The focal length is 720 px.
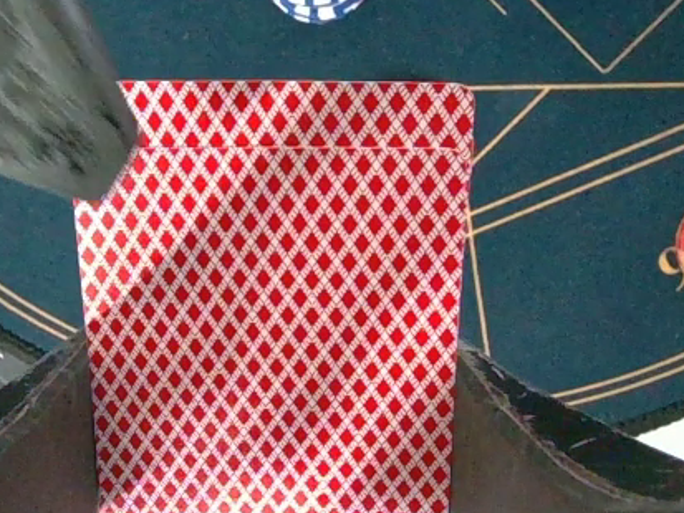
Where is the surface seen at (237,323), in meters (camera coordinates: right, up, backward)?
(-0.017, -0.011, -0.116)

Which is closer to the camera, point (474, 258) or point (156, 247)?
point (156, 247)

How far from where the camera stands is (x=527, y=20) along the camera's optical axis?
0.273 m

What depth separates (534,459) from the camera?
0.273 feet

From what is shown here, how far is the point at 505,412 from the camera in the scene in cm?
9.7

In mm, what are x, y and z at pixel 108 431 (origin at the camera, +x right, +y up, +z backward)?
(-41, -31, -121)

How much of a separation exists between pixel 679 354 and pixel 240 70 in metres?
0.204

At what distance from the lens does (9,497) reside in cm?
8.2

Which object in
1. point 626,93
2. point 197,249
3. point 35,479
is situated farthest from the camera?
point 626,93

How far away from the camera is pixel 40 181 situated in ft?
0.286

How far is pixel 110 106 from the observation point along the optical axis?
3.22 inches

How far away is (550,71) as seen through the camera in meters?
0.276

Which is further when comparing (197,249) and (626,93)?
(626,93)

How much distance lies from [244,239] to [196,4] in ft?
0.615

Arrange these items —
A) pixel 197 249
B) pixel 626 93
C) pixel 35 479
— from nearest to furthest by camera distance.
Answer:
pixel 35 479
pixel 197 249
pixel 626 93

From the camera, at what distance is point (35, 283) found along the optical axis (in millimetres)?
284

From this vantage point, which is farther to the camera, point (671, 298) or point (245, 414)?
point (671, 298)

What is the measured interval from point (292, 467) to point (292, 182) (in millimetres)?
49

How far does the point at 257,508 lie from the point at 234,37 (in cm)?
19.8

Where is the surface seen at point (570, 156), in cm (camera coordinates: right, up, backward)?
(8.6, 3.8, -28.1)

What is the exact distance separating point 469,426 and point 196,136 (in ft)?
0.200

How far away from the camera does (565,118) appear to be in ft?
0.914

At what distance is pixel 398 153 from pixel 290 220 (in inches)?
0.77
